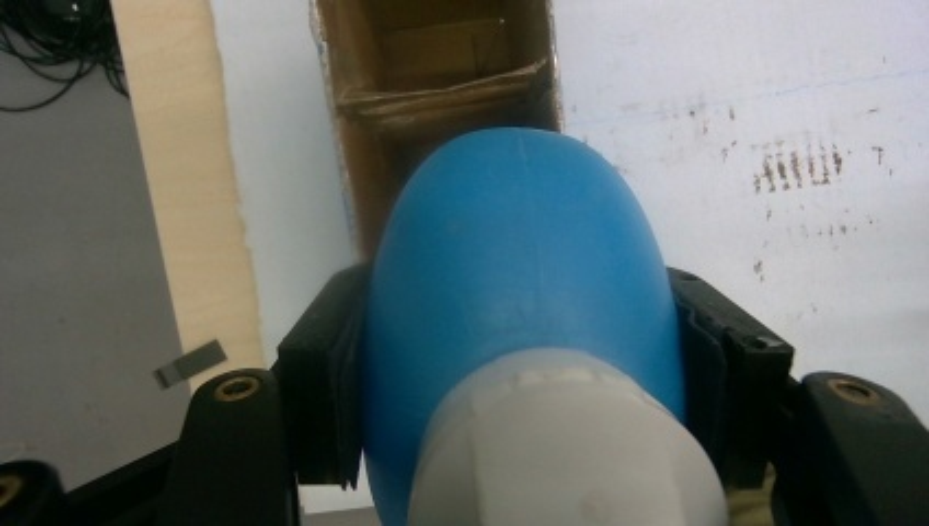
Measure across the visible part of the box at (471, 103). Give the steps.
Actual span ≈ 10.3 cm
Edges: (336, 130), (555, 87)
Span in pixels = √((555 − 336)² + (130 − 87)²) = 223 px
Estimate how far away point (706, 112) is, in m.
0.376
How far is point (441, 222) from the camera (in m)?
0.083
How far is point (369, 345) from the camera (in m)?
0.083
